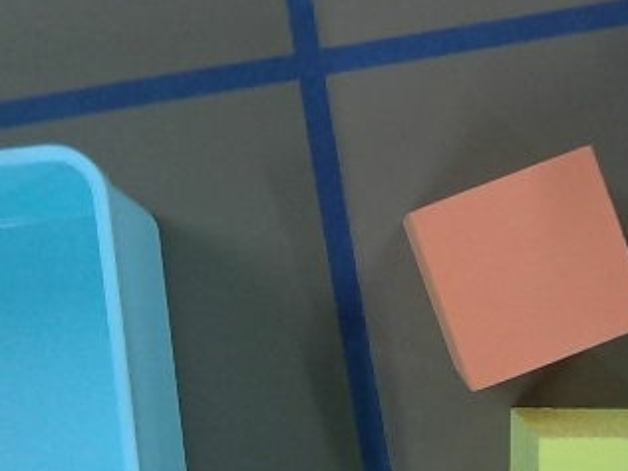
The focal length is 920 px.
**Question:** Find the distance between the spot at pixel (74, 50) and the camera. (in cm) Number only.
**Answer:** 35.9

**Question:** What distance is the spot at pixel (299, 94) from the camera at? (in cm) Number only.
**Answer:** 35.4

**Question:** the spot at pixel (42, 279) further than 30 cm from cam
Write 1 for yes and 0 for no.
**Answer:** 1

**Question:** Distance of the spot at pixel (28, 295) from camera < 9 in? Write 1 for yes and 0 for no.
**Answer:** 0

